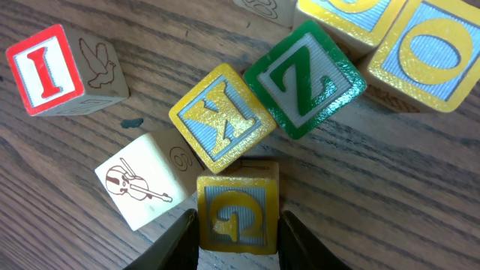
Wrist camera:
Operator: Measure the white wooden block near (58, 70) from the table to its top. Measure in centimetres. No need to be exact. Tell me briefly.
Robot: I'd say 3 cm.
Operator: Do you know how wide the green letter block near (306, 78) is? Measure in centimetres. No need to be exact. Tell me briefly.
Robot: That'd be about 3 cm.
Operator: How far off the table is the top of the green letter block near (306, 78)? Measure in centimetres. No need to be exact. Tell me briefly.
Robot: It reaches 3 cm.
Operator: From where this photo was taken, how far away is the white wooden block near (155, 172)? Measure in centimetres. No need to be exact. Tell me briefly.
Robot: Maybe 9 cm.
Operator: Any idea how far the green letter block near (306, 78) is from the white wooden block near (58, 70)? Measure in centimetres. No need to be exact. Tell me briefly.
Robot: 10 cm or so.
